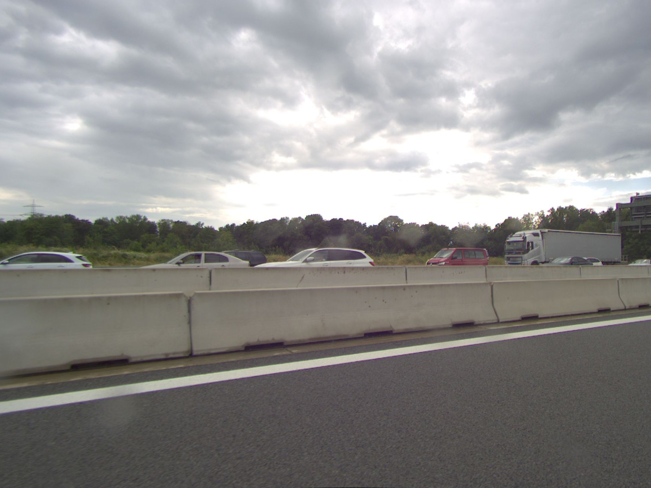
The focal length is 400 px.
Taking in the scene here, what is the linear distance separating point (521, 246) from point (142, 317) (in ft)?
123

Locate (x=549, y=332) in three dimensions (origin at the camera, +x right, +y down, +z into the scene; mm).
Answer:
(4095, 1558, 7049)

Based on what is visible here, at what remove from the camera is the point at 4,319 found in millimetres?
4730

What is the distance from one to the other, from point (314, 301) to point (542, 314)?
5.64m

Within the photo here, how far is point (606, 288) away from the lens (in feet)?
33.9

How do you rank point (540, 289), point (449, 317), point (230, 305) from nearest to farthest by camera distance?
point (230, 305) → point (449, 317) → point (540, 289)

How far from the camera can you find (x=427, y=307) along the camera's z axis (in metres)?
7.47

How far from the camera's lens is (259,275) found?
1058cm

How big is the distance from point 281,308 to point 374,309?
171 centimetres

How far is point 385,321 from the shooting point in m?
6.94

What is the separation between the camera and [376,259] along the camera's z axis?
1485 cm

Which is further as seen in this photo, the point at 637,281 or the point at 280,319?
the point at 637,281

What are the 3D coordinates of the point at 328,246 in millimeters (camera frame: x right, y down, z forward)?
(130, 84, 14149)

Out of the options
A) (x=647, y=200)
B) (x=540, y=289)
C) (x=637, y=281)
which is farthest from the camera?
(x=647, y=200)

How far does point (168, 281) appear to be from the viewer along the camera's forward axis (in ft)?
31.6

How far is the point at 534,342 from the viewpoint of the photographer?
6300 mm

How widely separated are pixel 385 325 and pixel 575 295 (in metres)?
5.81

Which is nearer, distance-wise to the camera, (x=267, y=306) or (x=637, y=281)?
(x=267, y=306)

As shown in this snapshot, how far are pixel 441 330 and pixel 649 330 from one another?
382cm

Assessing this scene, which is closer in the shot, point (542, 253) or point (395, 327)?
point (395, 327)

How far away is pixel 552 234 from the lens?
37636 mm

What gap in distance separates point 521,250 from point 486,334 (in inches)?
1332

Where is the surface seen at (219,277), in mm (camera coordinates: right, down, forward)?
(-2602, 790, 10153)
